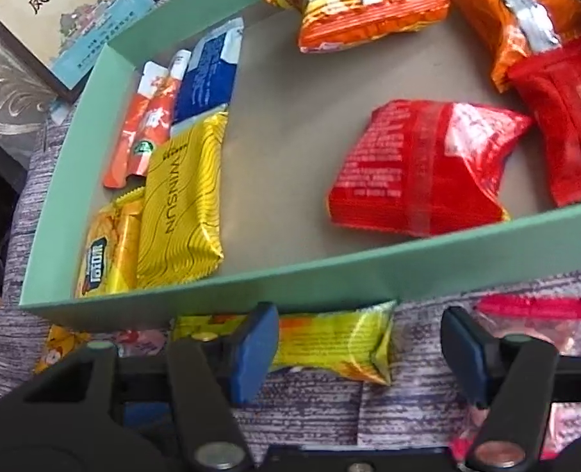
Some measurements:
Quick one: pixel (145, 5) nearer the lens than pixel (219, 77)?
No
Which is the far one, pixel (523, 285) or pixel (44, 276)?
pixel (44, 276)
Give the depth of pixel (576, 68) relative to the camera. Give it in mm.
163
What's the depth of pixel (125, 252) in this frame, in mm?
292
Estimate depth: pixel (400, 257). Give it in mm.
148
